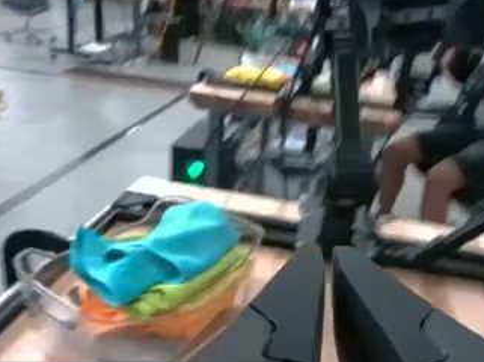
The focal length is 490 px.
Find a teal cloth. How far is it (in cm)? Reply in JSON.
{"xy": [121, 266], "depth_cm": 52.2}
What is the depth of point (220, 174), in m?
2.149
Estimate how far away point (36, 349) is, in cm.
54.2
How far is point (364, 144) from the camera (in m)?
0.737
